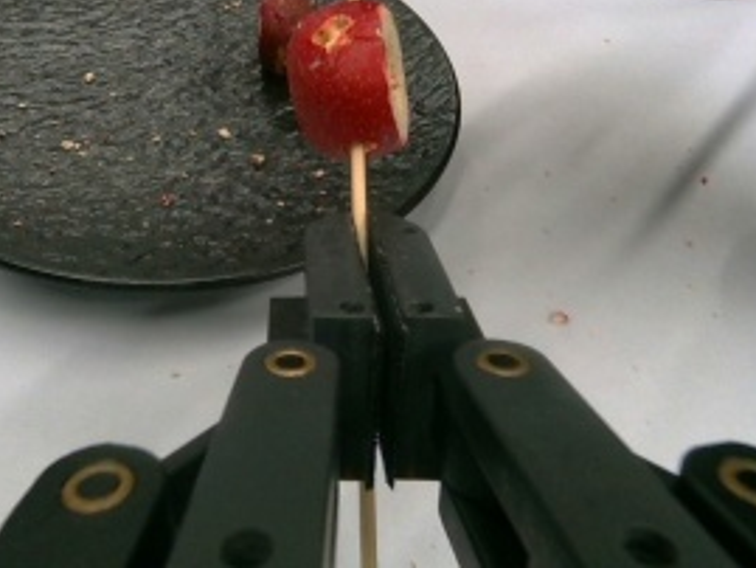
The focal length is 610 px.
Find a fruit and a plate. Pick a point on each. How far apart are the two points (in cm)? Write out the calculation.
Fruit: pixel (344, 68), depth ~ 9.8 cm
Plate: pixel (77, 127), depth ~ 21.0 cm
Difference in the image plane ~ 8.4 cm
Depth difference = 21.0 - 9.8 = 11.2 cm
Total distance = sqrt(difference in the image plane**2 + depth difference**2) = sqrt(8.4**2 + 11.2**2) = 14.0 cm
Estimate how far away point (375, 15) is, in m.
0.10
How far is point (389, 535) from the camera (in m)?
0.14
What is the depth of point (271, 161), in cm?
20.9
